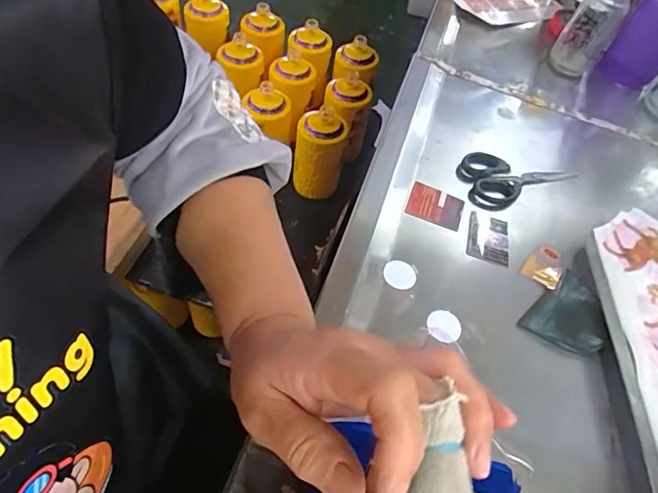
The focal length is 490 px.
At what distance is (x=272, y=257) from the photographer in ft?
1.03

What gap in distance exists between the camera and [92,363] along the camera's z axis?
253mm

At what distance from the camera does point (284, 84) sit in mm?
891

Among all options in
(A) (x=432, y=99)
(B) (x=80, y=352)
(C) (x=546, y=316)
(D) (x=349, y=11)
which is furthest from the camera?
(D) (x=349, y=11)

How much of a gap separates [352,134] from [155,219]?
62.4 centimetres

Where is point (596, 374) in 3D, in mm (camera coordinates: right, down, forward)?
(212, 102, 387)

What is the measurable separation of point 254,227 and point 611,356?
0.30 meters

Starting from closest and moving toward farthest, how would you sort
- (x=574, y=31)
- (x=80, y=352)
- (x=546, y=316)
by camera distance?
(x=80, y=352)
(x=546, y=316)
(x=574, y=31)

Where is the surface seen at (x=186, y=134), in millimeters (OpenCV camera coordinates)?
(-93, -73, 317)

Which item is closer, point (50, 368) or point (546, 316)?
point (50, 368)

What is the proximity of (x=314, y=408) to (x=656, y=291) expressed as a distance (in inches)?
14.89

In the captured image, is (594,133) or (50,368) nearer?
(50,368)

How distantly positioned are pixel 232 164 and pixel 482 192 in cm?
26.6

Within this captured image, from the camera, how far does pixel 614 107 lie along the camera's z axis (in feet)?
2.19

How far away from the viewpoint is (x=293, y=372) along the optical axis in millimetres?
207

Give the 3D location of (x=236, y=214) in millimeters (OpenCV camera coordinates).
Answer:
(-60, -21, 319)

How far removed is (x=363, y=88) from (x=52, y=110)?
73.7 centimetres

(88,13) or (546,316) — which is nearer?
(88,13)

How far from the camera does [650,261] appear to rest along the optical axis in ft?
1.49

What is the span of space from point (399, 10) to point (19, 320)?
1.94 meters

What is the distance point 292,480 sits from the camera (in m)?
0.29

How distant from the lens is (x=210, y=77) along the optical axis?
0.34 m

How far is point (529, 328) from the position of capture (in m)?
0.40
